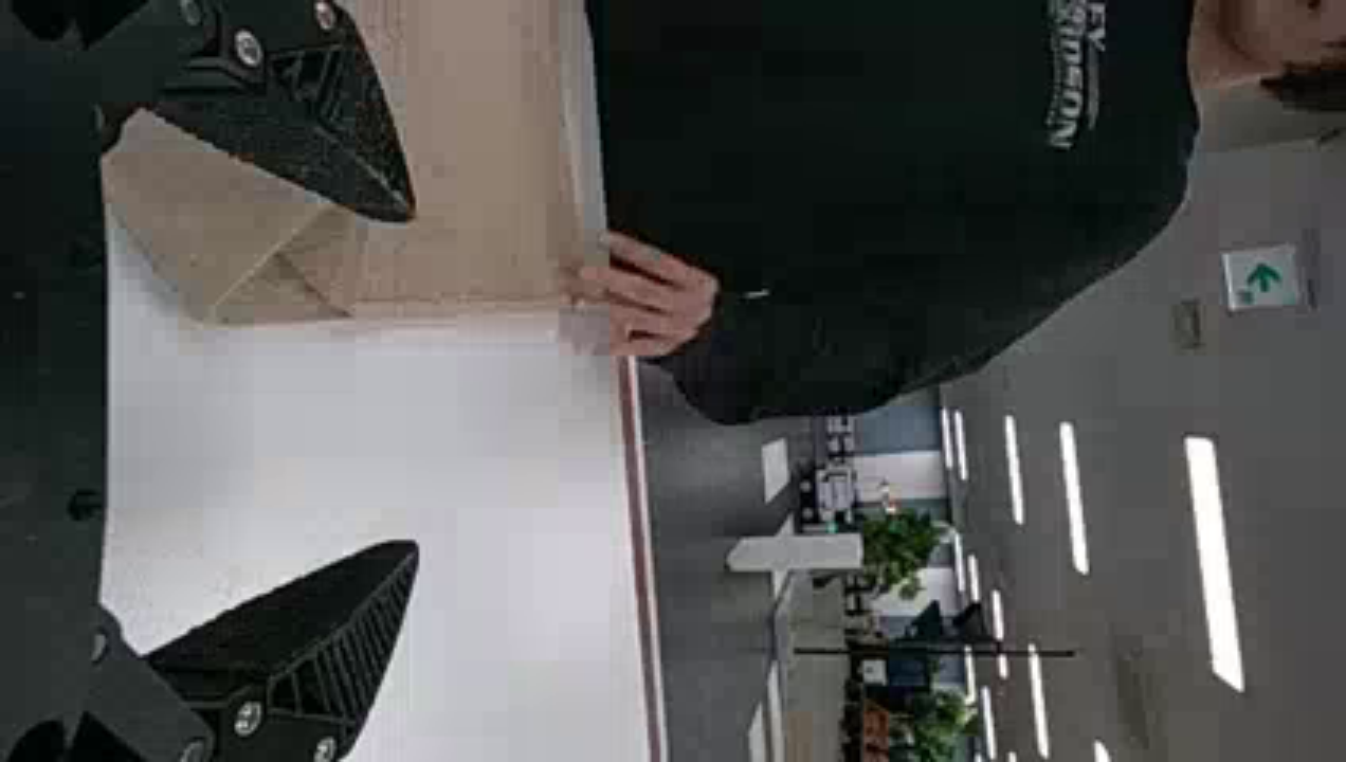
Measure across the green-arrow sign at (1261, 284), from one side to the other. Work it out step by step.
Physical size ≈ 21.9 cm
Edges: (1258, 250), (1263, 307)
Size in the image = sqrt((1263 - 1258)^2 + (307 - 250)^2) = 57 px
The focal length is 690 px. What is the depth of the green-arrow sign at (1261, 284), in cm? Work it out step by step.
Distance = focal length * physical size / size in the image = 690 * 21.9 / 57 = 265.1 cm
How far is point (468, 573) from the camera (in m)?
0.394
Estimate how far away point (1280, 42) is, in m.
0.623
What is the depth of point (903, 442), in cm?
1382.9
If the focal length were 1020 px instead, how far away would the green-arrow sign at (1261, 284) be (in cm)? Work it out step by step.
Distance = focal length * physical size / size in the image = 1020 * 21.9 / 57 = 391.9 cm
